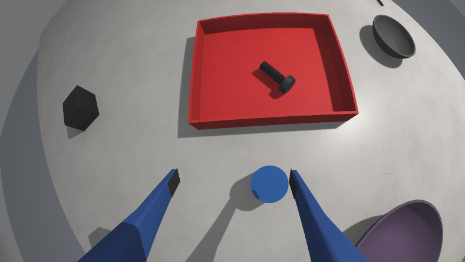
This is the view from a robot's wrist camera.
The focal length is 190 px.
**Question:** For the bowl located at (405, 241), what's the left/right correction for the gripper? I need it in mm.
**Answer:** 228 millimeters to the right

**Question:** Is the pointing axis of your fingers within 27 millimeters of the tray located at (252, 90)?
**Answer:** no

**Question:** What is the projected distance from the fingertips to the cylinder along the approach direction? I need it in mm.
**Answer:** 28 millimeters

**Question:** depth from camera for the tray
I need it in mm.
**Answer:** 217 millimeters

**Question:** What three-part shift, in the hand's frame, reaches the bolt located at (378, 0)? I need it in mm.
**Answer:** 280 millimeters to the right, 242 millimeters up, 217 millimeters forward

